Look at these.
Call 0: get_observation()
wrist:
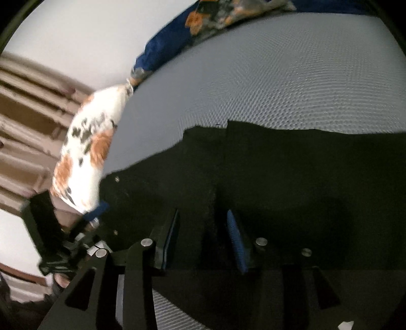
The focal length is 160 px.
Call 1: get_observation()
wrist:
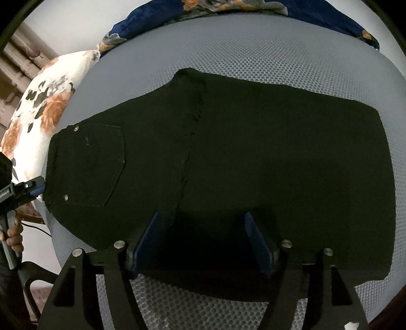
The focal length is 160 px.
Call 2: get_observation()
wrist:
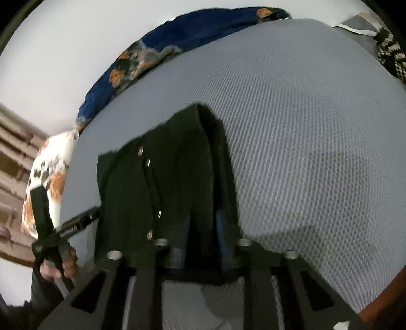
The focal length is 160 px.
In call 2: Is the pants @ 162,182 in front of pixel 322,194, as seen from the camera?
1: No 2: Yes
1
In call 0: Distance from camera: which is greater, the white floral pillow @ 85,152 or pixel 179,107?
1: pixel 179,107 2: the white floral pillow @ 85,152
2
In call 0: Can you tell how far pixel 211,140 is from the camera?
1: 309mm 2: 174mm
2
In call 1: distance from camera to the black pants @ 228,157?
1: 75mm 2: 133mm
2
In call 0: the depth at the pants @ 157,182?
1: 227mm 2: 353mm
1
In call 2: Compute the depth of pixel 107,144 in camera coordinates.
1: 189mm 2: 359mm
2
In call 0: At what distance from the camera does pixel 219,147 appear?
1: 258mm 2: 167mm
2
